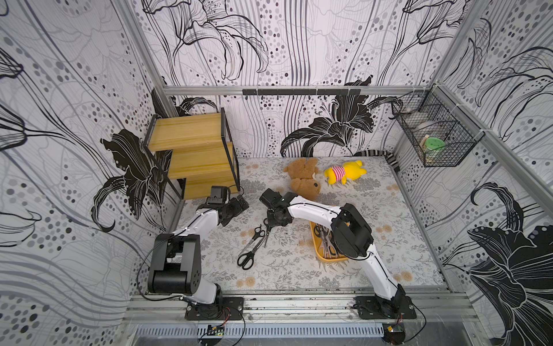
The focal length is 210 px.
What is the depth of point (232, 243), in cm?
91.4
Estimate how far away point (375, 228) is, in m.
0.954
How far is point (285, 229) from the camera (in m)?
0.952
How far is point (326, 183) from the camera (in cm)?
111.5
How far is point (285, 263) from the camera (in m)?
0.858
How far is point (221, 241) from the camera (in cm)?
92.1
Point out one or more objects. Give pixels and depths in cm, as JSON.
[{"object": "wooden shelf black frame", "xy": [203, 163], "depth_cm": 98.8}, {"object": "yellow plush toy", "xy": [333, 174], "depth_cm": 107.3}]
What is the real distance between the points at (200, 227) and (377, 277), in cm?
52.0
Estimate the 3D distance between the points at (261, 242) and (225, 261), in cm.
16.2
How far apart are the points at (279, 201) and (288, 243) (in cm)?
27.1
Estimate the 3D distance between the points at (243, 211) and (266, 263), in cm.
23.6
